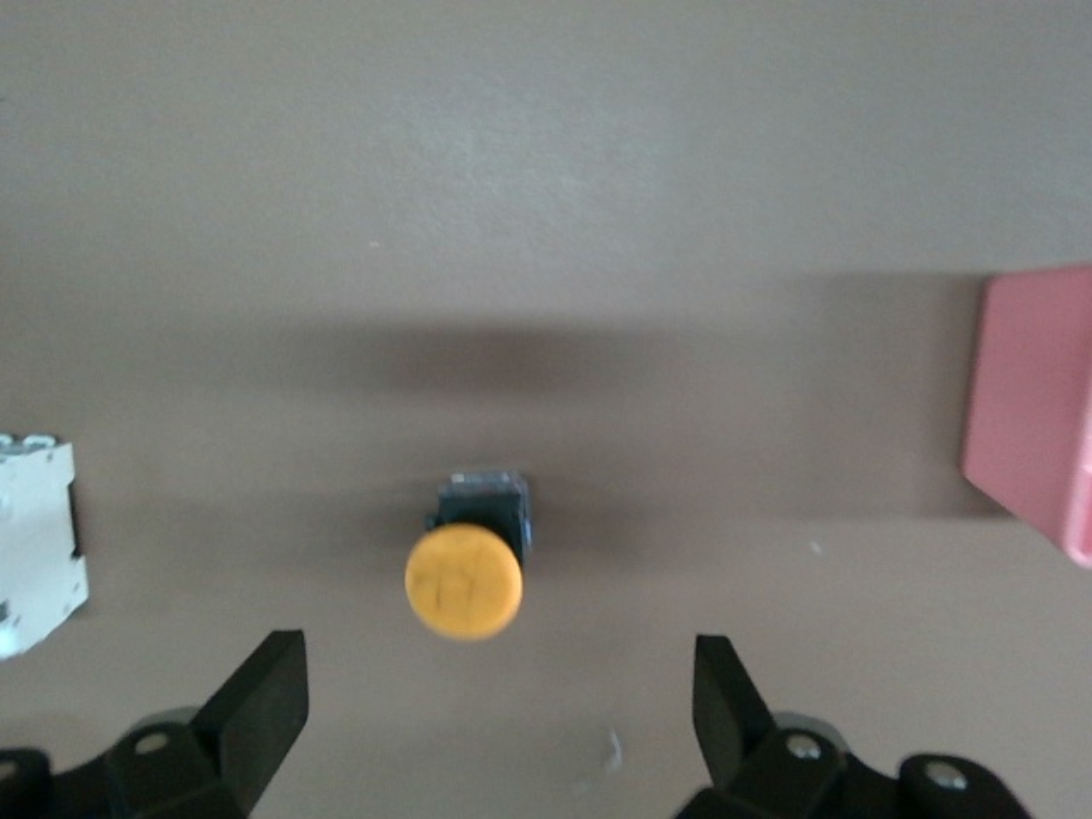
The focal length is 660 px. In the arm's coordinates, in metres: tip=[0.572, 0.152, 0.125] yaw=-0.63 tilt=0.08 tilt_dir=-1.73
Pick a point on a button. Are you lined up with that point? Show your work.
Button: pixel (463, 579)
Spot straight below the gripper: (509, 566)
Offset right in the picture ~ -0.015 m
Offset up in the picture ~ -0.003 m
Picture right, in the arm's axes = (cos(yaw), sin(yaw)) = (cos(-0.63), sin(-0.63)) = (0.808, -0.589)
Picture up, in the arm's axes = (-sin(yaw), cos(yaw)) = (0.589, 0.808)
Move = offset right * picture right + offset up * picture up = -0.015 * (0.808, -0.589) + (-0.003) * (0.589, 0.808) = (-0.014, 0.006) m
New position = tip + move = (0.572, 0.152) + (-0.014, 0.006) = (0.558, 0.158) m
Distance to move = sqrt((-0.014)**2 + 0.006**2) = 0.015 m
Lined up (within 0.02 m)? 0.015 < 0.02, so yes
